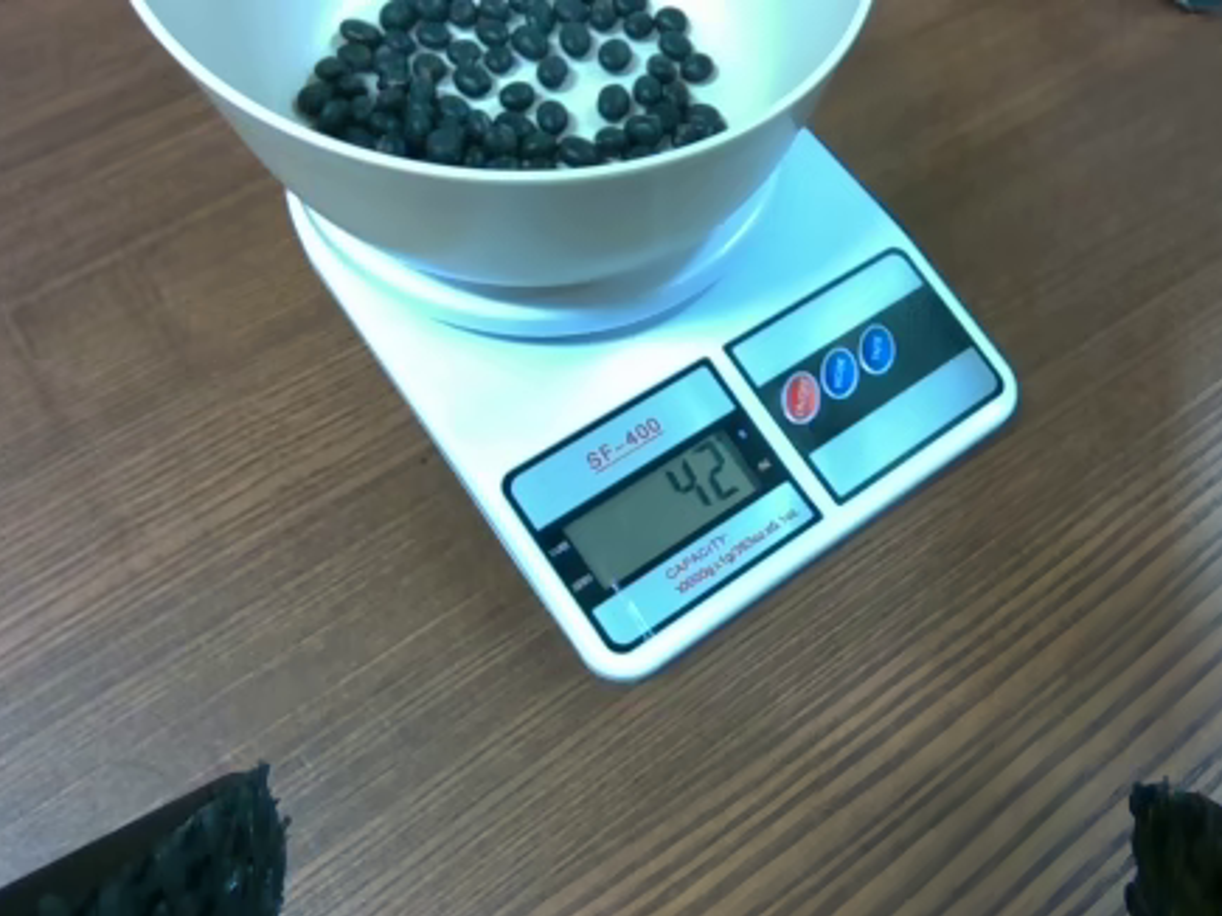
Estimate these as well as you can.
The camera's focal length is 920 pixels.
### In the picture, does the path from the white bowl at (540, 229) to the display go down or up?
down

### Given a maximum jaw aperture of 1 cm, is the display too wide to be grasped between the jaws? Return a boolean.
true

